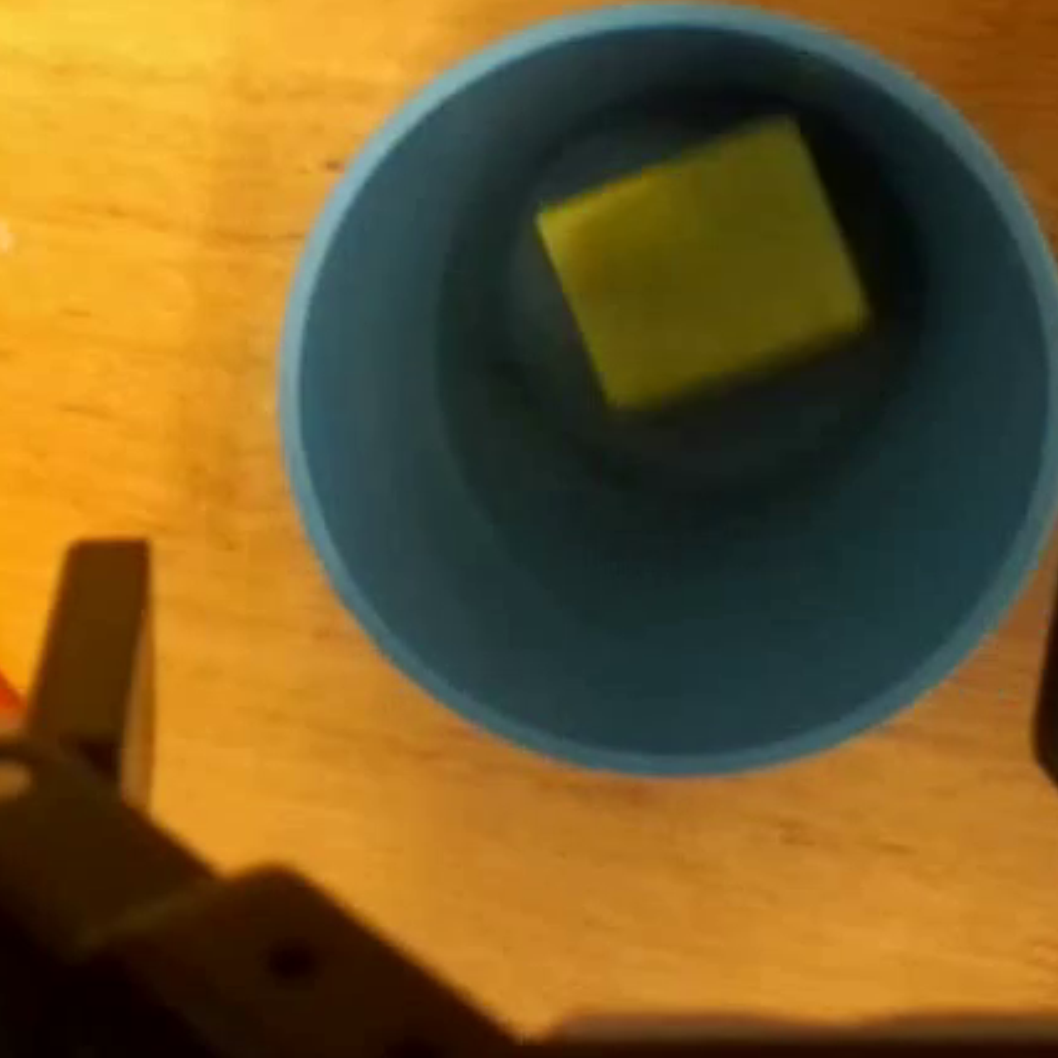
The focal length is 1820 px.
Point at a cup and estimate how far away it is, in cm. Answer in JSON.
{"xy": [672, 667], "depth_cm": 21.3}
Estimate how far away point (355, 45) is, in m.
0.276
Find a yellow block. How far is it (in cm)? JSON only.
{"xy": [709, 266], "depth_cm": 24.3}
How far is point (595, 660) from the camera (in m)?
0.218
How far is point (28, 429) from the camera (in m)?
0.305
